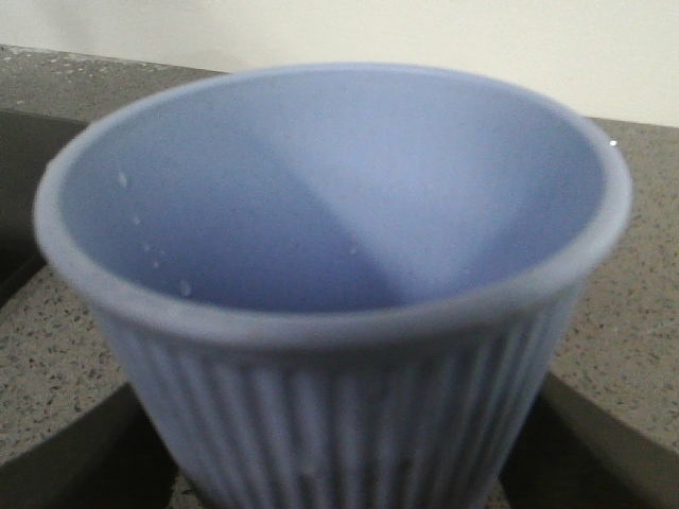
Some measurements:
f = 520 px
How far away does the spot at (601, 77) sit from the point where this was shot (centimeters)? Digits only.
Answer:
29.6
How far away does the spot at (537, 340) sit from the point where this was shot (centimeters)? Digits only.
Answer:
6.4
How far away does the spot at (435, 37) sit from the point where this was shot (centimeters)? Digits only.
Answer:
30.9
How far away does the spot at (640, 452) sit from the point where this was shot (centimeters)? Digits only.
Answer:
7.3
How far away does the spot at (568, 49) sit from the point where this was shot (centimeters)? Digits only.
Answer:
29.1
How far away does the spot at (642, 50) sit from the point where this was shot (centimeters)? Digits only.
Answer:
28.0
